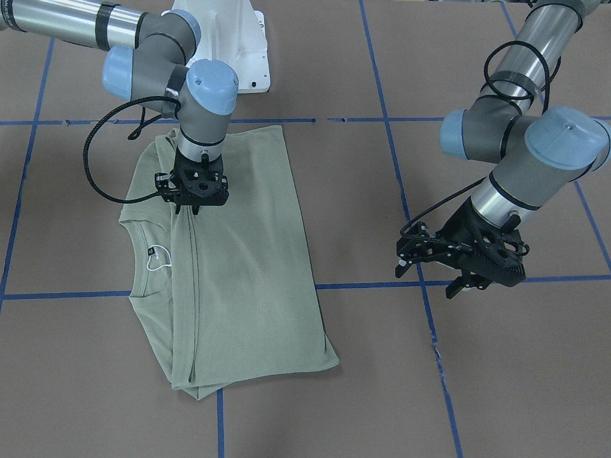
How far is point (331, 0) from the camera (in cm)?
118.0
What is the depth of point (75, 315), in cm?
80.2
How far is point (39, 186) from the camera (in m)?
0.911
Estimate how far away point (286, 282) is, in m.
0.836
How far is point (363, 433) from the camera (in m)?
0.742
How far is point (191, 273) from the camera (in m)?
0.833
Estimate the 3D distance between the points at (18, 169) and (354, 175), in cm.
71.5
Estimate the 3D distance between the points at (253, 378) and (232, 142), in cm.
48.5
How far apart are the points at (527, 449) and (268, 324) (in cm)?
48.2
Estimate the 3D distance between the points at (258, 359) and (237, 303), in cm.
10.6
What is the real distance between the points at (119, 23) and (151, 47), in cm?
10.6
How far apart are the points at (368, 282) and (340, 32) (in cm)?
67.5
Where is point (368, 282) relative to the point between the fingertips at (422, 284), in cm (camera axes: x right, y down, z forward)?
-5.3, 1.3, 13.0
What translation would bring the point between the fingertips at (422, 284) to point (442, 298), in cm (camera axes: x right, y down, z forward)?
8.8, 4.3, 12.3
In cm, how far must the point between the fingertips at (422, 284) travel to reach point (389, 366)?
17.1
